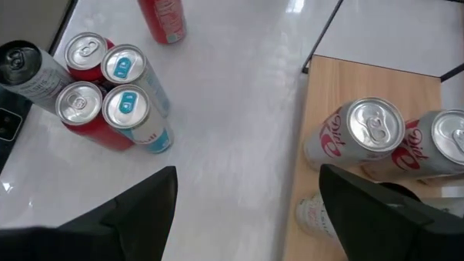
### If you average the pixel positions of the Diet Coke can at pixel 431,154 and the black-top can at pixel 26,70, is the result to the right or left of the black-top can at pixel 26,70?
right

### If the photo is flipped horizontally, on which side of the black-top can at pixel 26,70 would the Diet Coke can at pixel 431,154 appear: left or right?
left

### With y measured upward from the image's bottom edge, is the y of the Diet Coke can at pixel 431,154 greater than the y of the black-top can at pixel 26,70?
no

### Does a leftward nudge carry the red can at pixel 79,101 away from the centre or toward the centre of the image?
away from the centre

